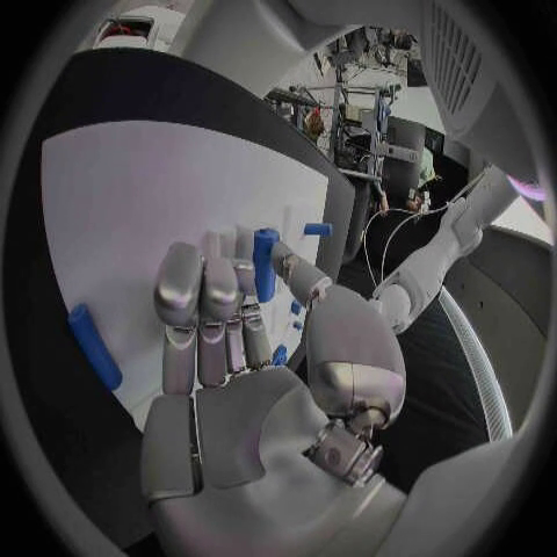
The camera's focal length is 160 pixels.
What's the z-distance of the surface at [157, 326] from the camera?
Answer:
102 mm, roughly.
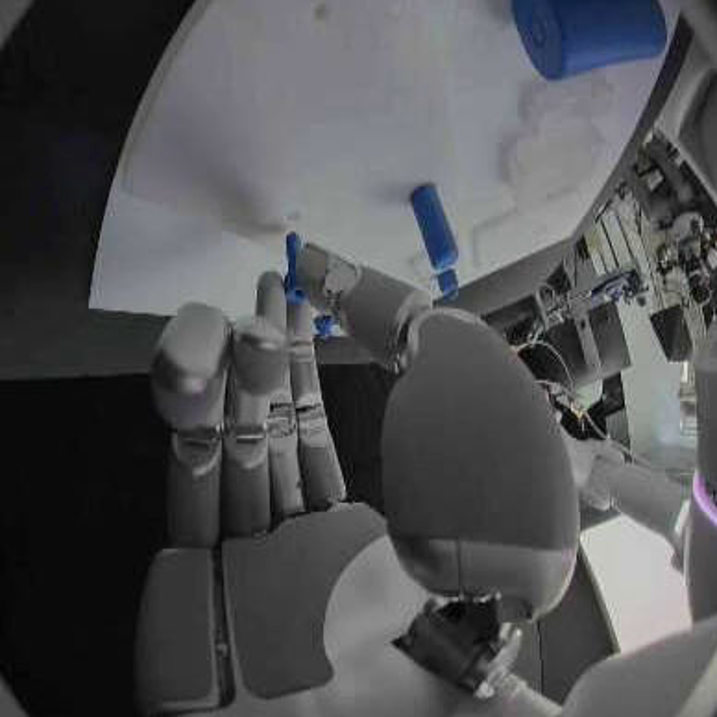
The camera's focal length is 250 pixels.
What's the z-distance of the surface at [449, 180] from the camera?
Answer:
139 mm, roughly.
